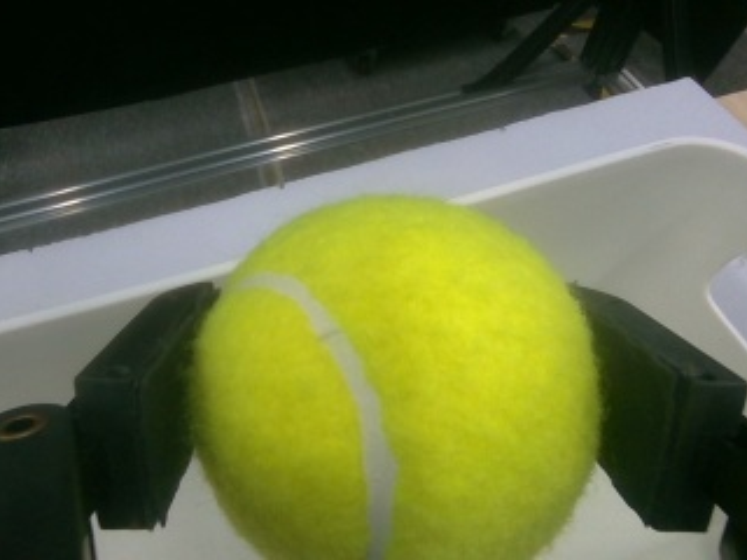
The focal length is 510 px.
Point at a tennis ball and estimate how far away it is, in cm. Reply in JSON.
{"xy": [395, 383], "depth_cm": 6.4}
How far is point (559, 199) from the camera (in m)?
0.14
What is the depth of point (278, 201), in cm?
25.5
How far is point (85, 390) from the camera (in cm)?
6.5
